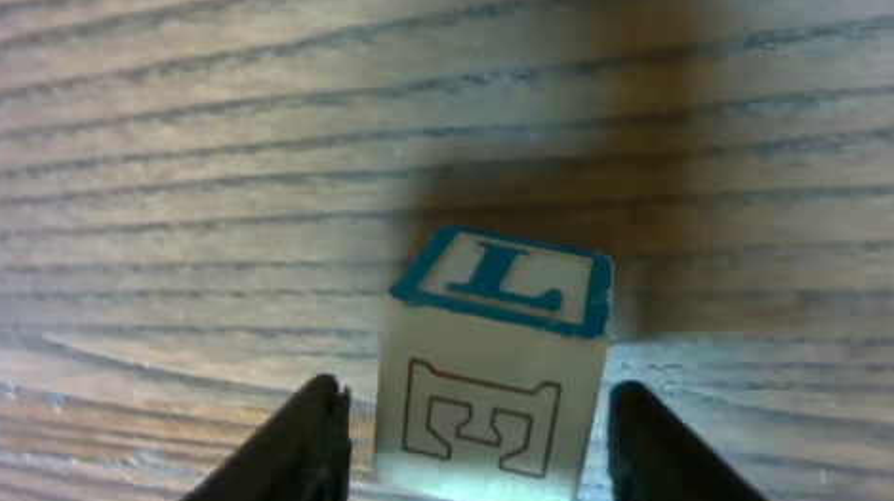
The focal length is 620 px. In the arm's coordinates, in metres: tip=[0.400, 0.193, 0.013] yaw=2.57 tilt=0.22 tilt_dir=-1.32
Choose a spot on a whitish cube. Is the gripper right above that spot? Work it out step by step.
Whitish cube: at (500, 359)
Spot straight below the gripper: (492, 411)
Offset right in the picture: about 0.003 m
Offset up in the picture: about 0.016 m
Picture right, in the arm's axes = (cos(yaw), sin(yaw)) = (cos(2.57), sin(2.57)) = (-0.841, 0.541)
Picture up, in the arm's axes = (-sin(yaw), cos(yaw)) = (-0.541, -0.841)
Move = offset right * picture right + offset up * picture up = 0.003 * (-0.841, 0.541) + 0.016 * (-0.541, -0.841) = (-0.011, -0.012) m
New position = tip + move = (0.400, 0.193) + (-0.011, -0.012) = (0.389, 0.181) m
Length of the move = sqrt((-0.011)^2 + (-0.012)^2) = 0.016 m
Lined up (within 0.02 m)? 0.016 < 0.02, so yes
